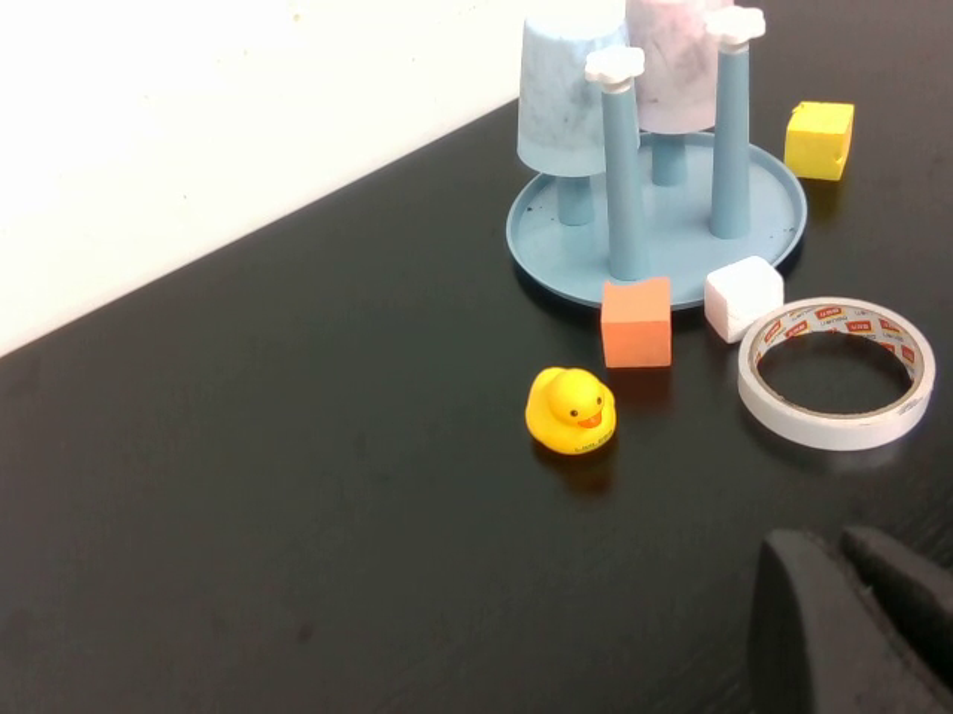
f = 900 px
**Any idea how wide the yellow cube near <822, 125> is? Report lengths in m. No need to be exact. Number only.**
0.04

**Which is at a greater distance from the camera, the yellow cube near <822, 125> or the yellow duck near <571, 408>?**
yellow cube

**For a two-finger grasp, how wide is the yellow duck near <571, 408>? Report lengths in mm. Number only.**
49

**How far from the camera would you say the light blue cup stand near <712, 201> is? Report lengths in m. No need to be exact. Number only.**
0.61

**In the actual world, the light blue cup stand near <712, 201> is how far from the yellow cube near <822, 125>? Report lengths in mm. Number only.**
101

